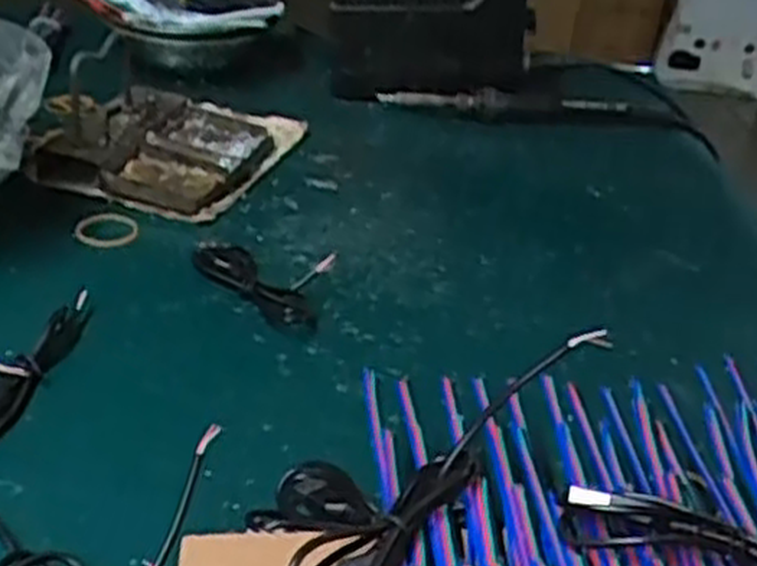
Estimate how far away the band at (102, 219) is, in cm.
51.4
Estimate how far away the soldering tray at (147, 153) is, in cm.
59.3
